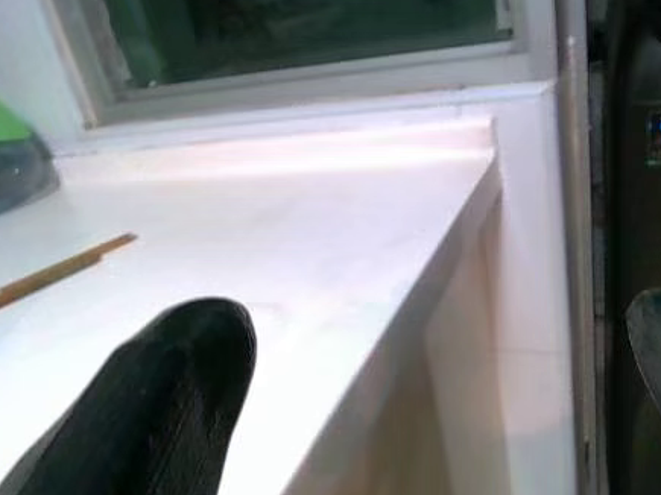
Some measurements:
farther from lens, the spot at pixel (389, 354) or the spot at pixel (227, 321) = spot at pixel (389, 354)
the spot at pixel (233, 359) vs the spot at pixel (585, 40) nearer camera = spot at pixel (233, 359)
the spot at pixel (532, 61) distance to camera (cm) = 54.1
the spot at pixel (429, 129) camera range (cm) = 57.2
